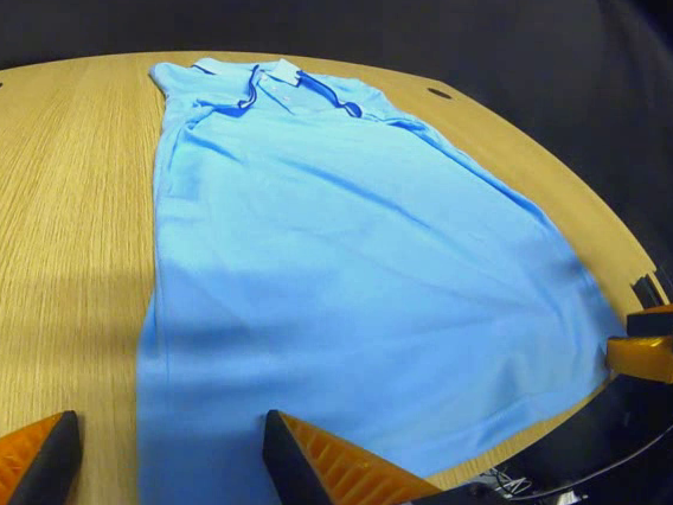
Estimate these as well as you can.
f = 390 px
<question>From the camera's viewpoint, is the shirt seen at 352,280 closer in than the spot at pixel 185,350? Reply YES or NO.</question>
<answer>NO</answer>
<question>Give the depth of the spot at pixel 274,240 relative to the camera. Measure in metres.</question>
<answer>Around 0.234 m</answer>
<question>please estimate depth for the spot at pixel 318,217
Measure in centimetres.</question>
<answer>Around 26.6 cm</answer>
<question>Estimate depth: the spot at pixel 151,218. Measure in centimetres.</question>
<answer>Around 22.2 cm</answer>
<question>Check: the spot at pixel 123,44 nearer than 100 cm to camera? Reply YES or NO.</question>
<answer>YES</answer>
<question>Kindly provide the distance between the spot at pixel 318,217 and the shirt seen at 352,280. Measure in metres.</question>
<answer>Around 0.063 m</answer>
